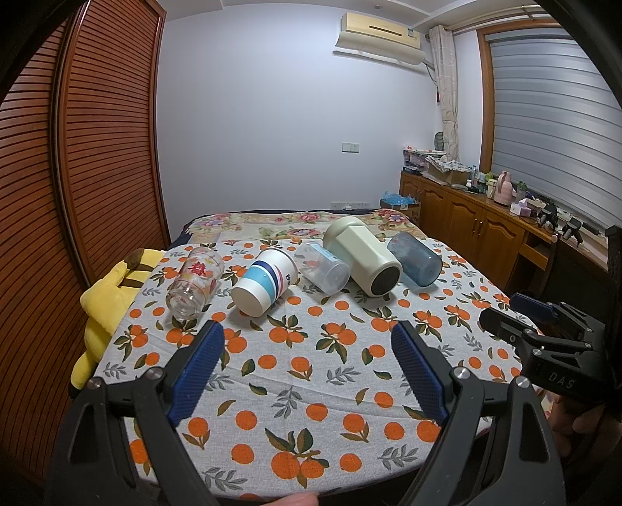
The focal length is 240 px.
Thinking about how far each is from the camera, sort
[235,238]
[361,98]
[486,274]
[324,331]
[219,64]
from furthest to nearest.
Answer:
[361,98]
[219,64]
[486,274]
[235,238]
[324,331]

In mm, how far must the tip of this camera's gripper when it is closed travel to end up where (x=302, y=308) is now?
209

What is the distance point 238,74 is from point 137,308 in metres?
2.22

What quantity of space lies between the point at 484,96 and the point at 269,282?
239.1 cm

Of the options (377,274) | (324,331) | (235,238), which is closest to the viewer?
(324,331)

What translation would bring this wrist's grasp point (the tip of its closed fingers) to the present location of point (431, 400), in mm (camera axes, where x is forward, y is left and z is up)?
(-64, -44, -16)

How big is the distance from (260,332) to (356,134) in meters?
2.28

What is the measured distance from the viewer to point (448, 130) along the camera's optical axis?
1.78m

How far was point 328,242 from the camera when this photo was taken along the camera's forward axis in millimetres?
414

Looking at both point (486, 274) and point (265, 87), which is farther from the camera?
point (265, 87)

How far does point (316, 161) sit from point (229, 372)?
2.20 meters

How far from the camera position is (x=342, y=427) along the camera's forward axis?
0.18 m

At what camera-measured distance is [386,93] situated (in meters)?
1.90

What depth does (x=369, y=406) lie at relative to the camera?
0.20m

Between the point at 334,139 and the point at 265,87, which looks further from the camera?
the point at 334,139

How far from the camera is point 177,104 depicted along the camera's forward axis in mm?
1628

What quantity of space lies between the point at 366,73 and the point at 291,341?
2497mm

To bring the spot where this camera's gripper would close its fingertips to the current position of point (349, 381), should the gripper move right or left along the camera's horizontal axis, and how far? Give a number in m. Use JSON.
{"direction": "right", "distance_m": 0.043}

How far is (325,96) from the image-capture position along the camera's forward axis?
1.86 m

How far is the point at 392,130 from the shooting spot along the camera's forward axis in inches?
82.56

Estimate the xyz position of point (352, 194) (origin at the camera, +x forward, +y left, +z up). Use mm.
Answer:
(2376, -449, 662)

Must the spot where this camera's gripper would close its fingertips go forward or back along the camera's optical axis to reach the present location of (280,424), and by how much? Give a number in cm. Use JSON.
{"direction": "forward", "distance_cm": 5.2}

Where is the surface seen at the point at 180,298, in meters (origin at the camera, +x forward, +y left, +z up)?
(0.276, 0.167, -0.052)

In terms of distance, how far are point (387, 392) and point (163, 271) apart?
1.374ft

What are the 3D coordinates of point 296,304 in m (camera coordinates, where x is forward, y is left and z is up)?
(0.343, 0.019, -0.066)

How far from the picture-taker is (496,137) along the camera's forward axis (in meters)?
1.42

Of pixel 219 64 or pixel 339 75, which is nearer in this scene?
pixel 219 64
